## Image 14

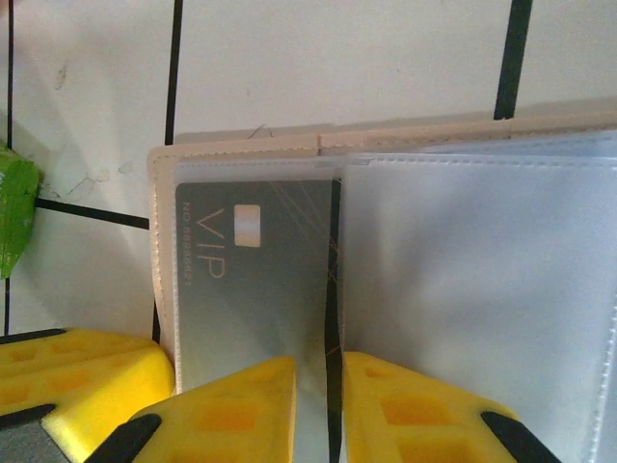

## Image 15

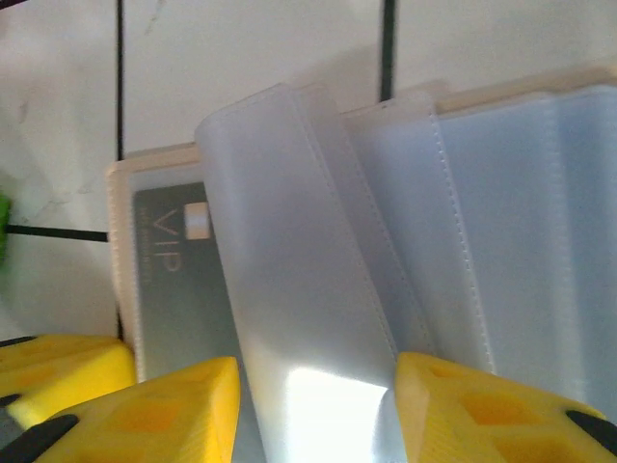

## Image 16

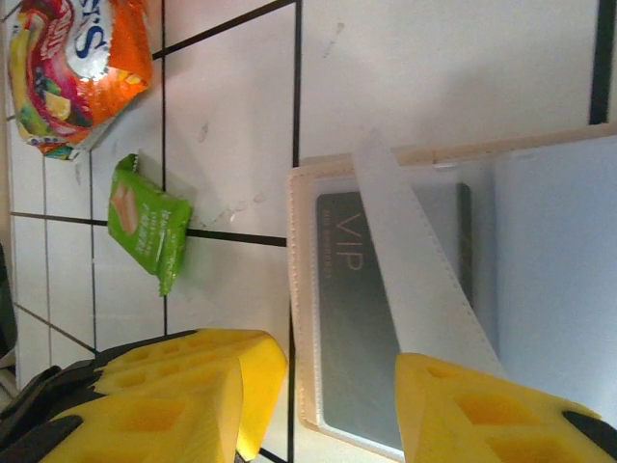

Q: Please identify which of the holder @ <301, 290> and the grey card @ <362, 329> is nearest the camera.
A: grey card
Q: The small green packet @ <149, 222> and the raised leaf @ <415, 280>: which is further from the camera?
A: small green packet
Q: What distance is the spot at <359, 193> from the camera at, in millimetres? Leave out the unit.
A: 131
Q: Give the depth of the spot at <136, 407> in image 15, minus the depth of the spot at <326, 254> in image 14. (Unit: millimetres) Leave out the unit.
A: -23
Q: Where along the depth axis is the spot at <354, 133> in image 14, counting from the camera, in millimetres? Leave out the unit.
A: 97
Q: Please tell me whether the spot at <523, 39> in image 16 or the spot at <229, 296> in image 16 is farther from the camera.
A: spot at <229, 296> in image 16
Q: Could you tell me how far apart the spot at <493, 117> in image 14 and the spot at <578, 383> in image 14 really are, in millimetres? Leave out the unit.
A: 56
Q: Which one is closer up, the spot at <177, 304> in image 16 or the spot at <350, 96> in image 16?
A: spot at <350, 96> in image 16
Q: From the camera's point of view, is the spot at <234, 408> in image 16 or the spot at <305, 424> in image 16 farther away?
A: spot at <305, 424> in image 16
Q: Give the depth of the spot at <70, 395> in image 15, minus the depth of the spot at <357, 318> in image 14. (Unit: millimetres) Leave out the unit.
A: 21
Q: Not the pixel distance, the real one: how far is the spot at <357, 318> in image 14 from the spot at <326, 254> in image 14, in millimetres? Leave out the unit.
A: 17
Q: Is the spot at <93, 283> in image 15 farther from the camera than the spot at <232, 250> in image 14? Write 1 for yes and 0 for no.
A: 1
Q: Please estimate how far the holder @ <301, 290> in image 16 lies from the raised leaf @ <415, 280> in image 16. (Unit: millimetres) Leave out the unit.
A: 51
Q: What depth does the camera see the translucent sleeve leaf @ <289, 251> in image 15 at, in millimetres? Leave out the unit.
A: 97
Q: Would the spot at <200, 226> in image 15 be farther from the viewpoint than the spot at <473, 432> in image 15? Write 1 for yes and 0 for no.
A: 1
